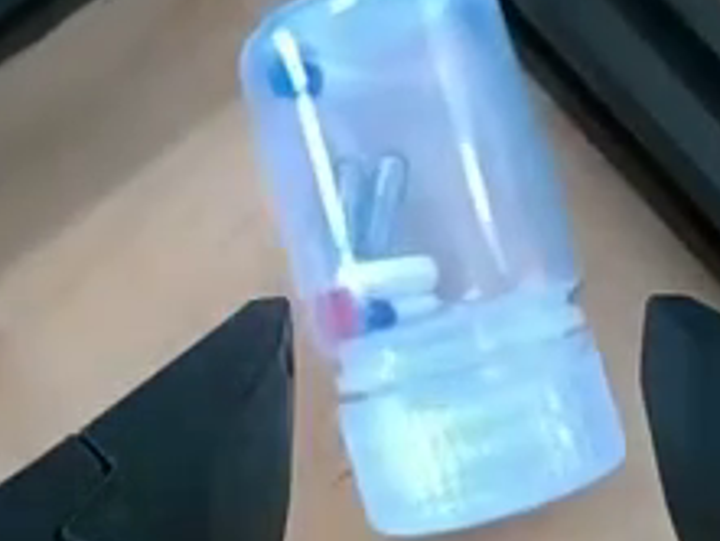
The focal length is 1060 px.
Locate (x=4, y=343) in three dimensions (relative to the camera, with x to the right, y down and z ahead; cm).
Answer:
(-4.8, 1.0, 14.7)

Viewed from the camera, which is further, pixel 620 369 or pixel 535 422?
pixel 620 369

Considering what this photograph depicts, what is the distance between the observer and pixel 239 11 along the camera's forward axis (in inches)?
6.05

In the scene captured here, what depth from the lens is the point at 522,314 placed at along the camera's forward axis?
0.399ft

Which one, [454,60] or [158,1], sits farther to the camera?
[158,1]

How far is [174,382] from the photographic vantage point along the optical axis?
85 mm

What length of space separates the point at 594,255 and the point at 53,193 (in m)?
0.077

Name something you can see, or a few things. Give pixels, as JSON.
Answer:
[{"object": "clear bottle", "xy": [415, 252]}]

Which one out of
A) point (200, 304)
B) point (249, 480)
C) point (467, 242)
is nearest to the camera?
point (249, 480)

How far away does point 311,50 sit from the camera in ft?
0.398

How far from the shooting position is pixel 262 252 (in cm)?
14.9

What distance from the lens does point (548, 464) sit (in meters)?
0.126

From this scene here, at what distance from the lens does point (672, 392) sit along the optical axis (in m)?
0.097

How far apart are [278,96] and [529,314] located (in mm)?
38

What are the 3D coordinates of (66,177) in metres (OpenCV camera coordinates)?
(-0.041, -0.013, 0.149)

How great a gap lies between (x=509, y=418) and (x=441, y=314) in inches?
0.60

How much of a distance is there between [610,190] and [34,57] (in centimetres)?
8.6

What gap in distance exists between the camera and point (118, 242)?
0.149m
